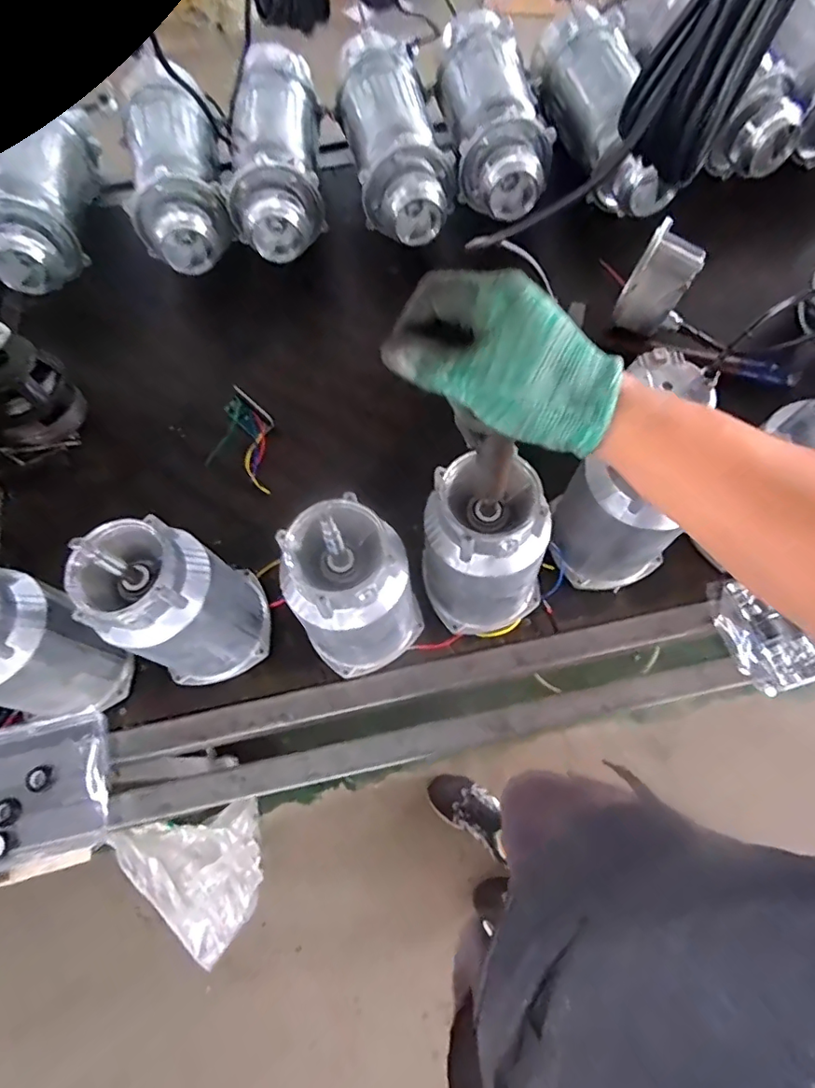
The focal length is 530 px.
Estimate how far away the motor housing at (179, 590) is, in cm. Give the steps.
Edges: (70, 542), (267, 658)
Actual span ≈ 23.5 cm
Apparent span = sqrt((267 - 70)^2 + (658 - 542)^2) = 229 px
Depth = focal length * actual span / apparent span = 530 * 23.5 / 229 = 54.4 cm
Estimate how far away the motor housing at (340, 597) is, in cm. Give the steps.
Edges: (306, 509), (399, 658)
Actual span ≈ 17.7 cm
Apparent span = sqrt((399 - 306)^2 + (658 - 509)^2) = 176 px
Depth = focal length * actual span / apparent span = 530 * 17.7 / 176 = 53.3 cm
